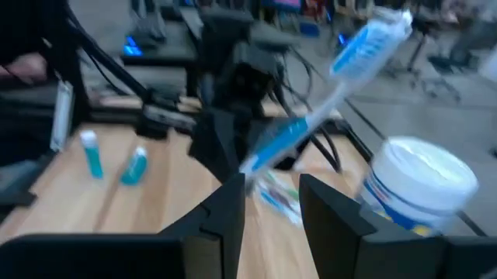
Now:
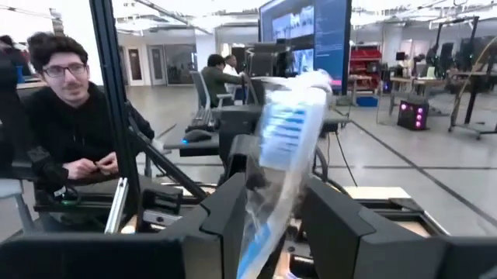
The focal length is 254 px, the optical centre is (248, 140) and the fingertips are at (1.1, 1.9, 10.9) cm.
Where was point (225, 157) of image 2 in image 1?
[216, 66]
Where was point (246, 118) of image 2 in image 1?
[238, 26]
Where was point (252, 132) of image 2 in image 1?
[247, 41]
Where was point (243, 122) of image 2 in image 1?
[237, 29]
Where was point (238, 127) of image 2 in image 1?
[231, 34]
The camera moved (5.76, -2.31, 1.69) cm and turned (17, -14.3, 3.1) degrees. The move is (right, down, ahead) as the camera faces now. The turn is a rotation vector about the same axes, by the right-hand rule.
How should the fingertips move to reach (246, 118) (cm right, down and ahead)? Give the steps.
Match in image 1: (238, 26)
Lens distortion: small
Without the rotation = (238, 26) rotated by (-17, 14.3, -3.1) degrees = (297, 106)
Disparity in x = 297 − 246 = 51 px
Pixels from centre = 297 − 248 = 49 px
Depth = (focal length × move right − pixels from centre × move ahead) ÷ disparity = (254 × 5.76 − 49 × 1.69) ÷ 51 = (1463.04 − 82.81) ÷ 51 = 1380.23 ÷ 51 = 27.1 cm
Right of the camera = (x − centre x) × depth ÷ focal length = (246 − 248) × 27.1 ÷ 254 = -0.2 cm
Down from the camera = (y − centre y) × depth ÷ focal length = (118 − 140) × 27.1 ÷ 254 = -2.3 cm
Offset = (right, down, depth) − fingertips = (-0.2, -2.3, 27.1) − (1.1, 1.9, 10.9) = (-1.3, -4.2, 16.2) cm
Between the fingers? no
